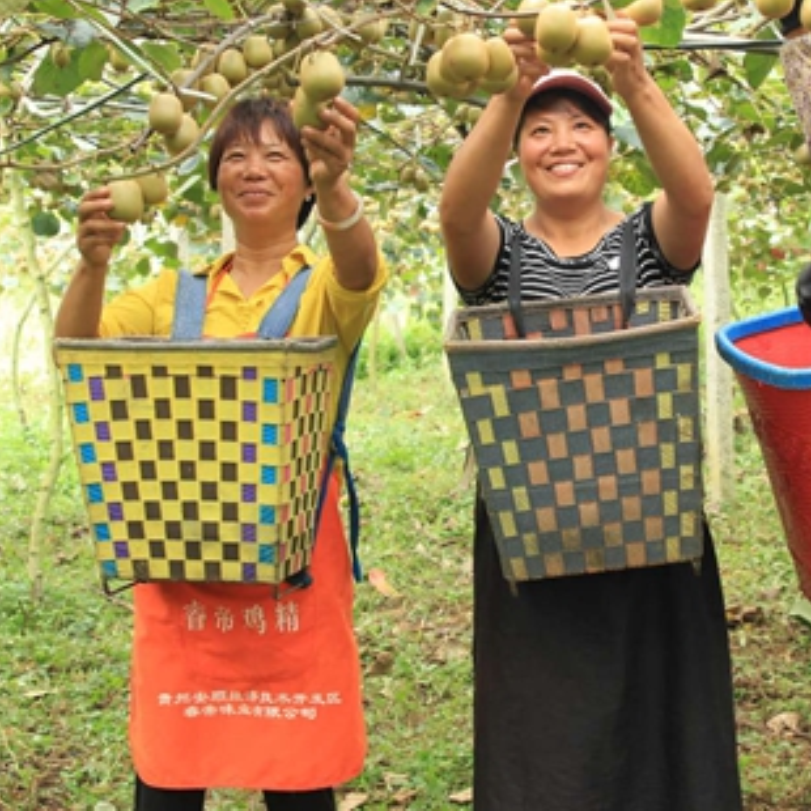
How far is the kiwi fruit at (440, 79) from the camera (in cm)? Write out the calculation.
Edge pixels: (431, 55), (466, 96)
True size: about 5.3 cm
Size in pixels = sqrt((466 - 431)^2 + (96 - 55)^2) = 54 px
Focal length: about 1390 px
Distance from the camera = focal length * true size / size in pixels = 1390 * 5.3 / 54 = 136.4 cm
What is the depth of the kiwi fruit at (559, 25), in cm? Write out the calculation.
Edge pixels: (556, 2), (556, 56)
True size: about 4.8 cm
Size in pixels = 56 - 2 = 54 px
Distance from the camera = focal length * true size / size in pixels = 1390 * 4.8 / 54 = 123.6 cm
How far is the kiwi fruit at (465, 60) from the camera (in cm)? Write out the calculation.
Edge pixels: (465, 32), (465, 82)
True size: about 4.8 cm
Size in pixels = 82 - 32 = 50 px
Distance from the camera = focal length * true size / size in pixels = 1390 * 4.8 / 50 = 133.4 cm
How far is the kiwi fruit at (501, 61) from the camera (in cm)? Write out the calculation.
Edge pixels: (502, 37), (495, 93)
True size: about 5.6 cm
Size in pixels = sqrt((502 - 495)^2 + (93 - 37)^2) = 56 px
Distance from the camera = focal length * true size / size in pixels = 1390 * 5.6 / 56 = 139.0 cm
